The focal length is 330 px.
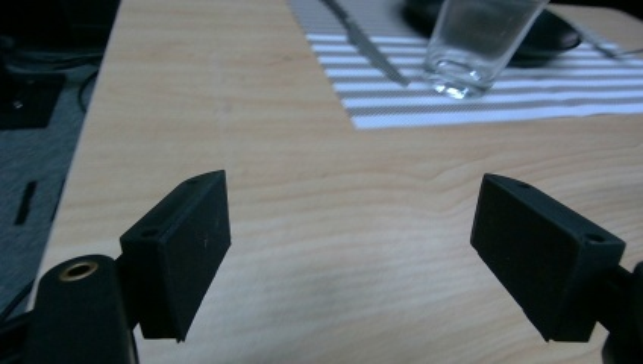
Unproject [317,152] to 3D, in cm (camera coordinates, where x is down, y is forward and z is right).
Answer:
(-1.9, 21.2, -0.3)

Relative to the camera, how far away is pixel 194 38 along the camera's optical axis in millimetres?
292

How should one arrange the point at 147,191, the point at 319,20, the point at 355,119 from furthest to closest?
the point at 319,20 > the point at 355,119 > the point at 147,191

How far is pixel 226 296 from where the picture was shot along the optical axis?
0.466ft

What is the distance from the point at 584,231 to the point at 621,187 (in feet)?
0.76

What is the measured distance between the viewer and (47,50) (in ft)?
3.75

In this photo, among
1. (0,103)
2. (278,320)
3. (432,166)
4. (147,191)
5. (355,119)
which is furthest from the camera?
(0,103)

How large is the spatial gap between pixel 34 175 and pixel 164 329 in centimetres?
108.3

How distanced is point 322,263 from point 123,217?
0.328ft

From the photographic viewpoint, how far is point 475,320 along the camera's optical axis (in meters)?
0.15

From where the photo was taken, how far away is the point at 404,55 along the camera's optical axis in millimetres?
328

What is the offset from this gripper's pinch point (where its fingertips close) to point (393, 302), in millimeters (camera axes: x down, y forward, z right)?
(48, 38, 23)

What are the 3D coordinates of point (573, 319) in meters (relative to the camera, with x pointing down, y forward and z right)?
(0.029, 0.070, 0.054)

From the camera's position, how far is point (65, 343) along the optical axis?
0.05m

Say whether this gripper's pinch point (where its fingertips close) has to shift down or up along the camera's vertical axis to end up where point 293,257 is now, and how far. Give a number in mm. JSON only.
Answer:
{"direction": "down", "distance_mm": 29}

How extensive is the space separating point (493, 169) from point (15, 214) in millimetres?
1023

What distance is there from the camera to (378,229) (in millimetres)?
178

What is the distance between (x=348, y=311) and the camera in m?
0.14

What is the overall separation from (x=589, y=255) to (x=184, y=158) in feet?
0.61

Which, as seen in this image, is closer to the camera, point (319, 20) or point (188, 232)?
point (188, 232)

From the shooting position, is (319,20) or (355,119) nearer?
(355,119)

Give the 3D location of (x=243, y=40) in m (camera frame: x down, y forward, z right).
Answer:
(-0.131, 0.302, -0.072)

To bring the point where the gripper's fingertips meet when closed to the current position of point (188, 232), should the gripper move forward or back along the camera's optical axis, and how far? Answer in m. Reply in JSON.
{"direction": "back", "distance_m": 0.038}

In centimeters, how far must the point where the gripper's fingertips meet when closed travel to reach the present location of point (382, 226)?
7.2

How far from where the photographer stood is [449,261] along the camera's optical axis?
0.560 feet

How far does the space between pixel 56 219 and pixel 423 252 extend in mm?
181

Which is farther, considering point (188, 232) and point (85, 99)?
point (85, 99)
